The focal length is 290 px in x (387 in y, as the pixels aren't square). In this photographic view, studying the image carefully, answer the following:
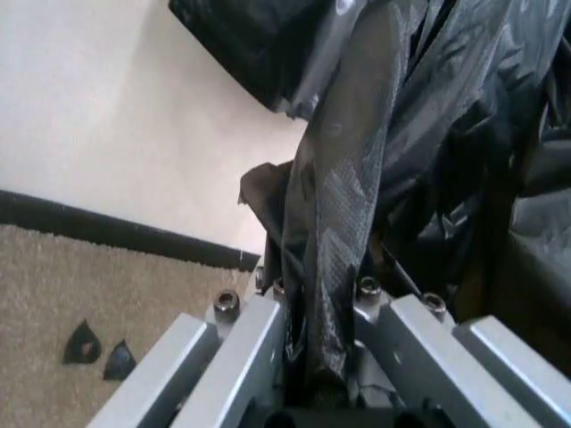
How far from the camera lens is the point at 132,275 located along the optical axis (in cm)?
50.6

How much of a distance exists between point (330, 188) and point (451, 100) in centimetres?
7.2

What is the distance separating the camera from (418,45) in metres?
0.120

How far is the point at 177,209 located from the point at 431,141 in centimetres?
45.9

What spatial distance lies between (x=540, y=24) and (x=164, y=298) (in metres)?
0.552

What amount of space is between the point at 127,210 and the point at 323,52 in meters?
0.369

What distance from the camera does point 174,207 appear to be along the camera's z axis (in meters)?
0.505

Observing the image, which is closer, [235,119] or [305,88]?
[305,88]

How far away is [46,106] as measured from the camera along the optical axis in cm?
32.8

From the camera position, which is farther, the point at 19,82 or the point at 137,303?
the point at 137,303

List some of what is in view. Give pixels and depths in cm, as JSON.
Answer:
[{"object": "garbage bag", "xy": [335, 205], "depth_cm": 9.7}]

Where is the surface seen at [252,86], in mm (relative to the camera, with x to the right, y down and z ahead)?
(-30, -95, 286)

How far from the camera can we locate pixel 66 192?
410 mm

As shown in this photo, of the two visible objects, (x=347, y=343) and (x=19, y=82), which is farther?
(x=19, y=82)

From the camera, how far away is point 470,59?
4.91 inches

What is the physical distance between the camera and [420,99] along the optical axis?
127 mm

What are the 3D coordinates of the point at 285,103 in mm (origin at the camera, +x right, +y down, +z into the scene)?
(3, -89, 308)

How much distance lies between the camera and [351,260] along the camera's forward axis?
9.6cm
